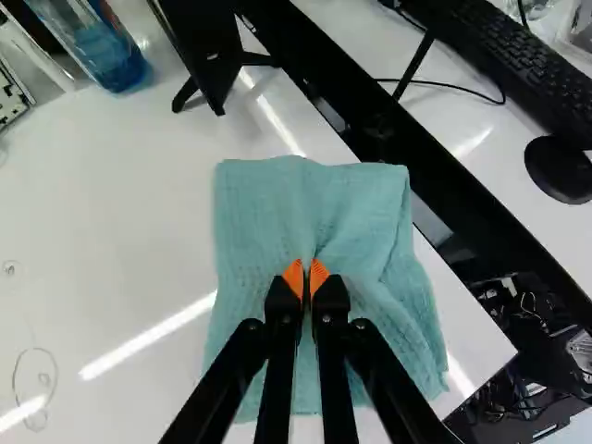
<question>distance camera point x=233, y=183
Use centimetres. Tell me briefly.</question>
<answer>From the lens, point x=233, y=183 is about 24.3 centimetres away.</answer>
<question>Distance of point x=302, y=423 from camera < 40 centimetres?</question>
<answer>yes</answer>
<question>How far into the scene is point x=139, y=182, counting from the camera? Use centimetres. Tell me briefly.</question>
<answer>Relative to the camera, point x=139, y=182 sits at a depth of 25.0 centimetres.</answer>
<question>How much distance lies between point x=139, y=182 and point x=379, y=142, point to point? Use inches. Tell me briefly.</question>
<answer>The distance of point x=139, y=182 from point x=379, y=142 is about 11.6 inches.</answer>
